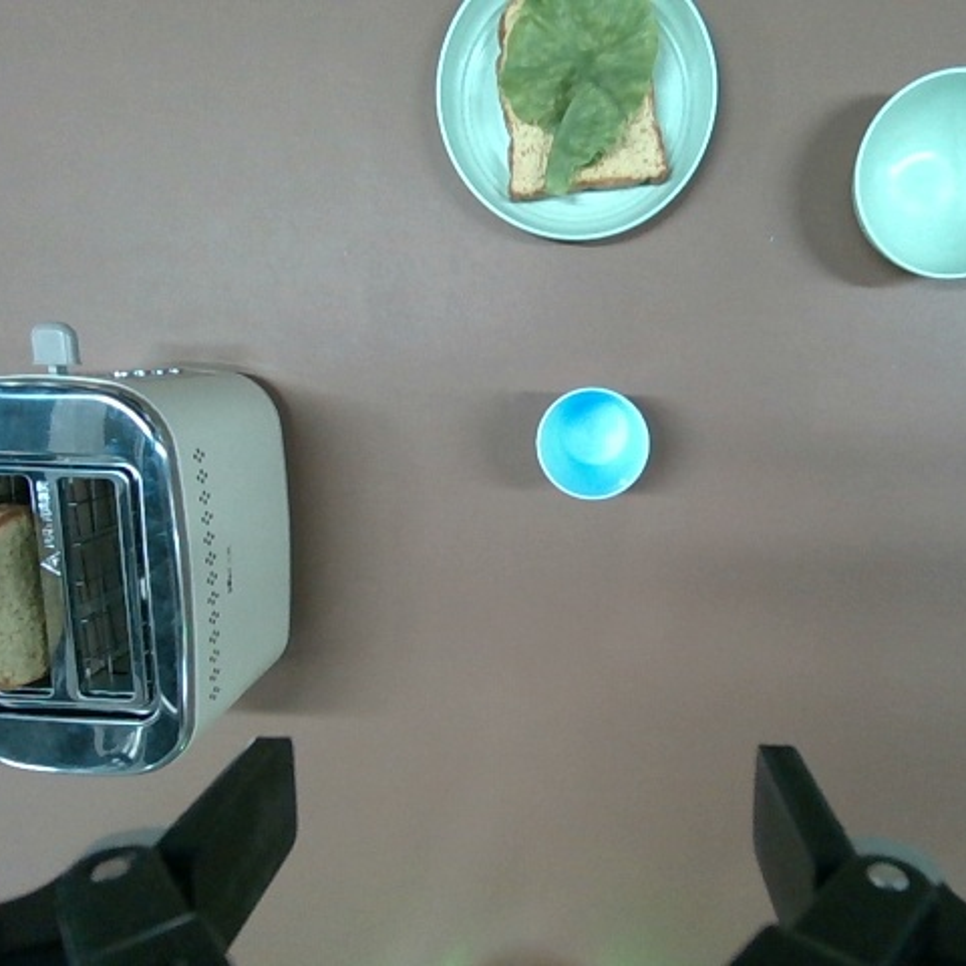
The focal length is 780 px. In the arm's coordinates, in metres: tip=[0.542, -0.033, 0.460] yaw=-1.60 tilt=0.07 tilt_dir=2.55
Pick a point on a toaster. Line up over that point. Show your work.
Toaster: at (151, 477)
Going straight down, the gripper lands at: (585, 487)
Error right in the picture ≈ -0.248 m
Error up in the picture ≈ 0.031 m
Picture right, in the arm's axes = (cos(yaw), sin(yaw)) = (cos(-1.60), sin(-1.60)) = (-0.029, -1.000)
Picture up, in the arm's axes = (-sin(yaw), cos(yaw)) = (1.000, -0.029)
Move = error right × picture right + error up × picture up = -0.248 × (-0.029, -1.000) + 0.031 × (1.000, -0.029) = (0.038, 0.247) m
Goal = tip + move = (0.542, -0.033) + (0.038, 0.247) = (0.580, 0.214) m
Distance to move = √(0.038² + 0.247²) = 0.250 m
Lined up before moving (within 0.02 m)? 0.250 ≥ 0.02, so no
